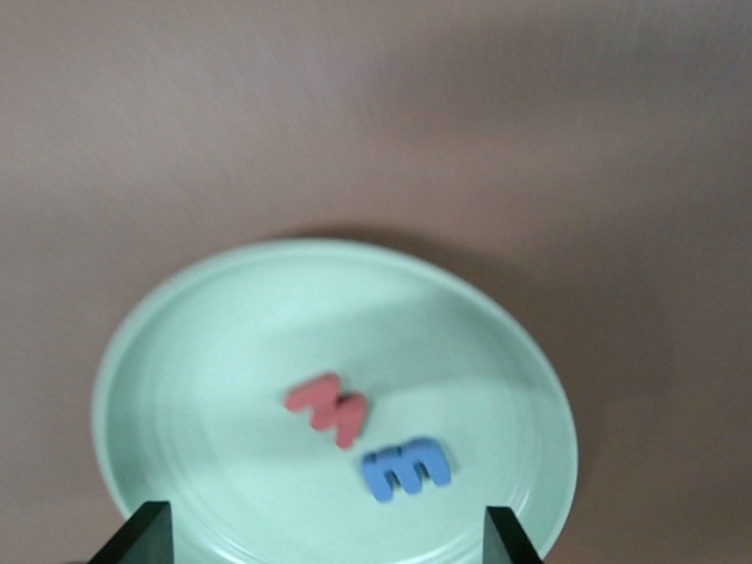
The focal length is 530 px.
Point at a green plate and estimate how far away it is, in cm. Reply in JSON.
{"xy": [195, 408], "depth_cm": 23.8}
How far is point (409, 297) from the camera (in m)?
0.201
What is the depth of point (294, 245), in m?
0.184
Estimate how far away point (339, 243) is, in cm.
20.6
